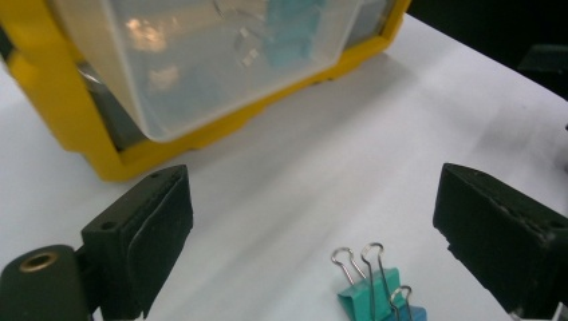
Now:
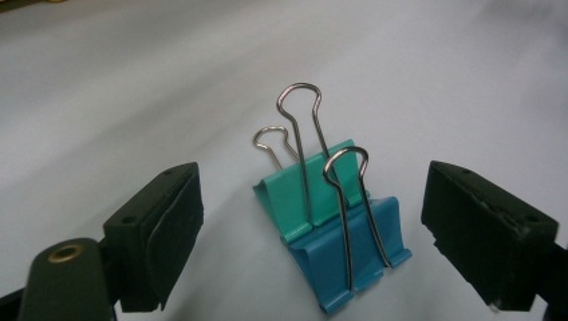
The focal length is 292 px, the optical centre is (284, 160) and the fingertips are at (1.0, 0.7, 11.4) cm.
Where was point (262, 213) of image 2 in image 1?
[341, 310]
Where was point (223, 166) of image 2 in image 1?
[315, 275]
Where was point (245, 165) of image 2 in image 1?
[329, 275]
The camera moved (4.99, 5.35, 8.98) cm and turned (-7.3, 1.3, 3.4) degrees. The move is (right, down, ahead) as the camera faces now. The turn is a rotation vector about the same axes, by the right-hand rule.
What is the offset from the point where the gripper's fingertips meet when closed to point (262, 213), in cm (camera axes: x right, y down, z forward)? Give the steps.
In image 1: (341, 310)
Lens distortion: small
Without the rotation = (341, 310) rotated by (7.3, -1.3, -3.4) degrees = (339, 262)
Shift in x = 339 - 262 = 77 px
Pixels from centre = 339 - 284 = 55 px
Depth = (focal length * move right - pixels from centre * move ahead) / shift = (292 * 4.99 - 55 * 8.98) / 77 = (1457.08 - 493.9) / 77 = 963.18 / 77 = 12.5 cm
Right of the camera = (x - centre x) * depth / focal length = (262 - 284) * 12.5 / 292 = -0.9 cm
Down from the camera = (y - centre y) * depth / focal length = (213 - 160) * 12.5 / 292 = 2.3 cm
From the fingertips = (right, down, depth) - fingertips = (-0.9, 2.3, 12.5) - (1.0, 0.7, 11.4) = (-1.9, 1.6, 1.1) cm
Would closing now pinch that exact spot? no
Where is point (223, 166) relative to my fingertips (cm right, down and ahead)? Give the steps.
In image 1: (315, 275)
Lens distortion: small
Without the rotation = (315, 275) rotated by (7.3, -1.3, -3.4) degrees = (313, 232)
Shift in x = 313 - 223 = 90 px
Pixels from centre = 313 - 284 = 29 px
Depth = (focal length * move right - pixels from centre * move ahead) / shift = (292 * 4.99 - 29 * 8.98) / 90 = (1457.08 - 260.42) / 90 = 1196.66 / 90 = 13.3 cm
Right of the camera = (x - centre x) * depth / focal length = (223 - 284) * 13.3 / 292 = -2.8 cm
Down from the camera = (y - centre y) * depth / focal length = (166 - 160) * 13.3 / 292 = 0.3 cm
From the fingertips = (right, down, depth) - fingertips = (-2.8, 0.3, 13.3) - (1.0, 0.7, 11.4) = (-3.8, -0.4, 1.9) cm
Would closing now pinch that exact spot? no
